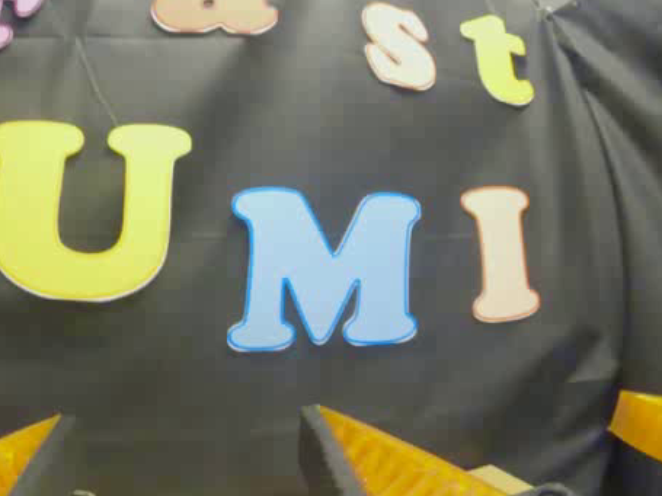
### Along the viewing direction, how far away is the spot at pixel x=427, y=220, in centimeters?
92.9 centimeters

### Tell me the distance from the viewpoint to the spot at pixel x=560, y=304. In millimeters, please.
1052 millimeters

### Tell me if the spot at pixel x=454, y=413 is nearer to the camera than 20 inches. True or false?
false

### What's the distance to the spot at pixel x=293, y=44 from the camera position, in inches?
36.0 inches

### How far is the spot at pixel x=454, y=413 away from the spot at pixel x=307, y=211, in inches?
22.3 inches

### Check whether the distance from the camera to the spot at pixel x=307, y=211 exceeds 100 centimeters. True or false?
false

